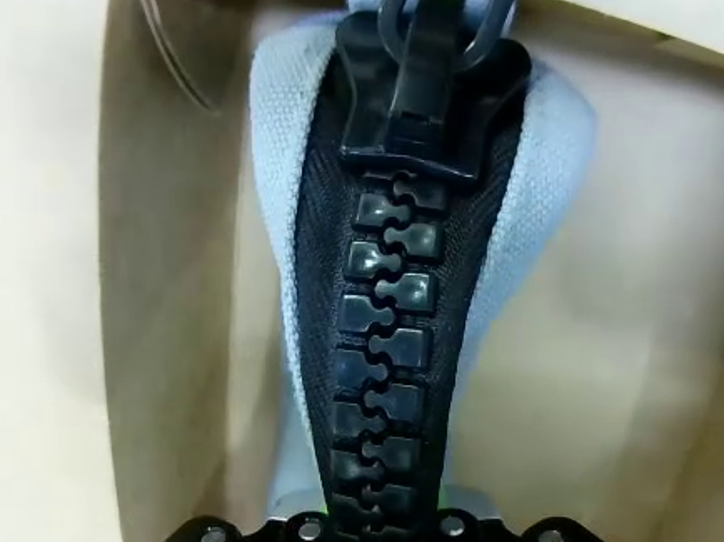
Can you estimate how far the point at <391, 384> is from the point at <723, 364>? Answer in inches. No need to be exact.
7 in

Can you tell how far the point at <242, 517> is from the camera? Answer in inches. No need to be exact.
9 in

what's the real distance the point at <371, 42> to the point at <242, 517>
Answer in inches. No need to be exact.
8 in

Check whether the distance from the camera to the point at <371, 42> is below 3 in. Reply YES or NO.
NO

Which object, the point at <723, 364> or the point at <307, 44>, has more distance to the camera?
the point at <723, 364>

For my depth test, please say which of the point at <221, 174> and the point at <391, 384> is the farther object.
the point at <221, 174>

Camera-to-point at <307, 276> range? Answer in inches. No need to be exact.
4 in

